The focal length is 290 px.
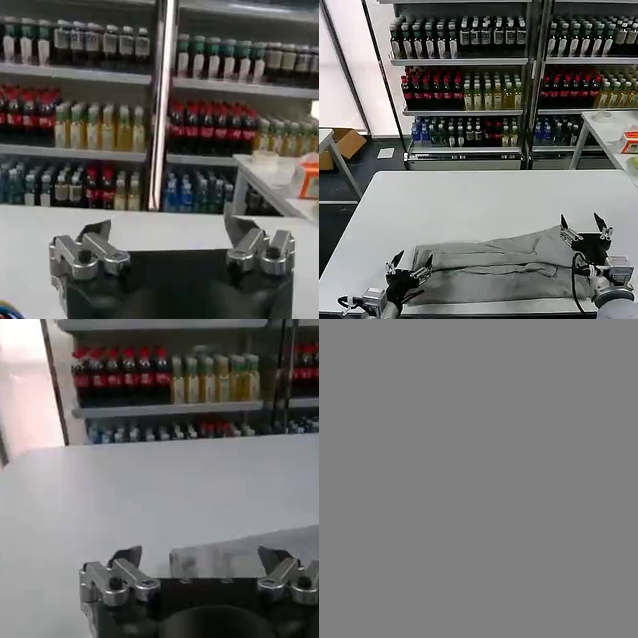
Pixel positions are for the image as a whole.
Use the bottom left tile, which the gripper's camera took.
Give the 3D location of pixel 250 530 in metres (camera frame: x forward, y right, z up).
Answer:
(0.321, 0.106, -0.060)

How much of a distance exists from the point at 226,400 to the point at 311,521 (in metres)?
1.10

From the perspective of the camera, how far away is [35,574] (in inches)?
11.16

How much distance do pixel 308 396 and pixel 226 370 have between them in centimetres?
43.2

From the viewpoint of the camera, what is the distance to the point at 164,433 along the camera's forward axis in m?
1.44

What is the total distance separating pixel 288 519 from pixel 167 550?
0.16 m

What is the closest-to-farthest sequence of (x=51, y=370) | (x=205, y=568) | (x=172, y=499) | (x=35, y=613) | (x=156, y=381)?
(x=35, y=613)
(x=205, y=568)
(x=172, y=499)
(x=51, y=370)
(x=156, y=381)

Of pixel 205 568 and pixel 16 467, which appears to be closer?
pixel 205 568

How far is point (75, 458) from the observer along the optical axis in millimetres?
570

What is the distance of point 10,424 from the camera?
76.49 inches

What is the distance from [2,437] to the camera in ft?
6.48

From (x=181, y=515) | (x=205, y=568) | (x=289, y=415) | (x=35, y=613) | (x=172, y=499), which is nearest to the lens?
(x=35, y=613)

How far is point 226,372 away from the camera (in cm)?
129.9

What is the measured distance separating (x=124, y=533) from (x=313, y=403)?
1.34m

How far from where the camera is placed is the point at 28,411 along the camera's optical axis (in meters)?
1.91

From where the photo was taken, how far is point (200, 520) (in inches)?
13.68

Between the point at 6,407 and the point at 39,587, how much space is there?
1.92 m

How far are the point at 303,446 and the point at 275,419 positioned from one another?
75.6 cm

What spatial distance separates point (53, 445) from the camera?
2.01 m

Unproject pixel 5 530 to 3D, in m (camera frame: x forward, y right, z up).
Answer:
(0.356, -0.183, -0.063)

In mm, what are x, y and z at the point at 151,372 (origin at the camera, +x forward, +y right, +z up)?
(1285, -33, 472)

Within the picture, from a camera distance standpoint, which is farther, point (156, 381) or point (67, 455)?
point (156, 381)

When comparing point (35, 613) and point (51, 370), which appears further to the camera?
point (51, 370)
